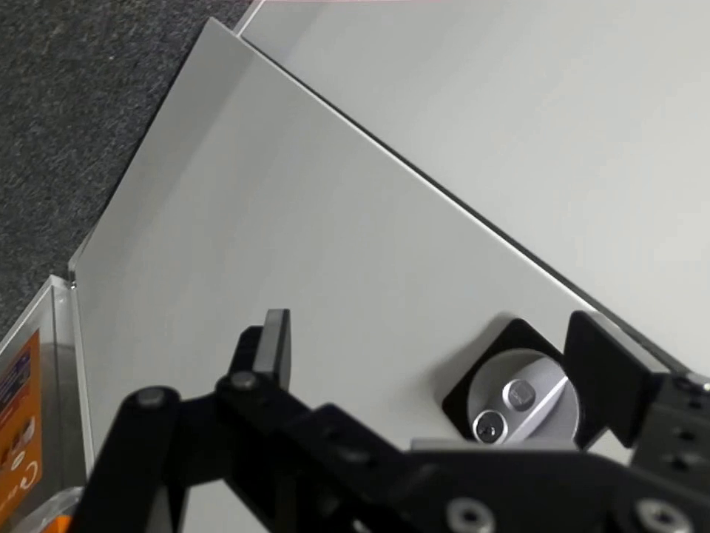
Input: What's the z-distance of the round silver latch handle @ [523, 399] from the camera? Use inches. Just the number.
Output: 12.5
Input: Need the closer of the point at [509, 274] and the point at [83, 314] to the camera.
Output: point at [509, 274]
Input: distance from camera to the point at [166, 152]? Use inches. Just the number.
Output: 36.5
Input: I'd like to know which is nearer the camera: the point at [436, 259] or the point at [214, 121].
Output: point at [436, 259]
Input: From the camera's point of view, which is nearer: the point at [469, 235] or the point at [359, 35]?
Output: point at [469, 235]
